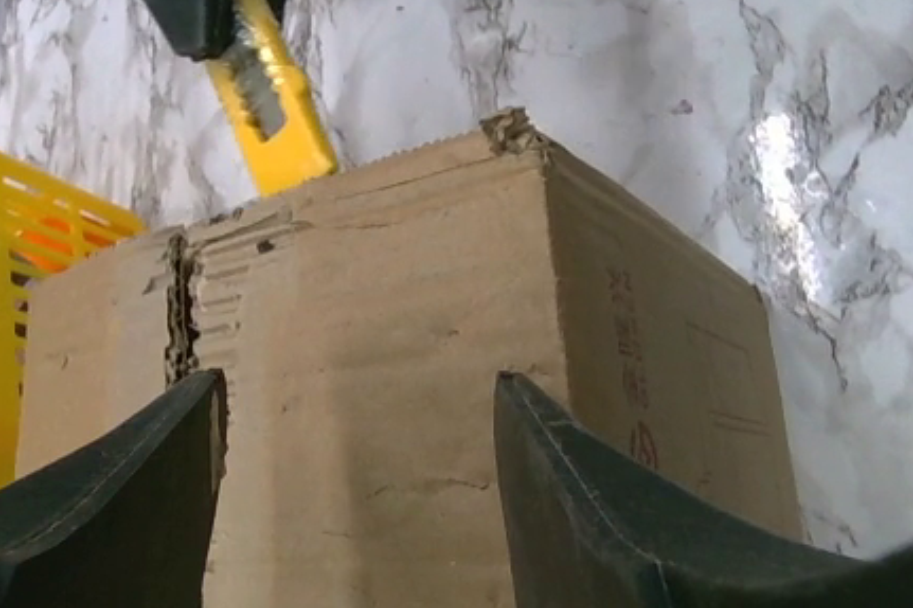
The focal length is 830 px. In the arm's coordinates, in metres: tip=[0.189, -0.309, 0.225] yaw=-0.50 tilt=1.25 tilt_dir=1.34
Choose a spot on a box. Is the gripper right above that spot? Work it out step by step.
Box: pixel (361, 304)
Where the gripper would land: (417, 402)
Error right in the image ≈ -0.013 m
Error up in the image ≈ 0.021 m
Image right, in the arm's axes = (cos(yaw), sin(yaw)) = (cos(-0.50), sin(-0.50)) = (0.878, -0.479)
Image up, in the arm's axes = (-sin(yaw), cos(yaw)) = (0.479, 0.878)
Move = error right × image right + error up × image up = -0.013 × (0.878, -0.479) + 0.021 × (0.479, 0.878) = (-0.001, 0.025) m
Target = tip + move = (0.189, -0.309) + (-0.001, 0.025) = (0.188, -0.284) m
Distance to move = √((-0.001)² + 0.025²) = 0.025 m
Lined up (within 0.02 m)? 0.025 ≥ 0.02, so no
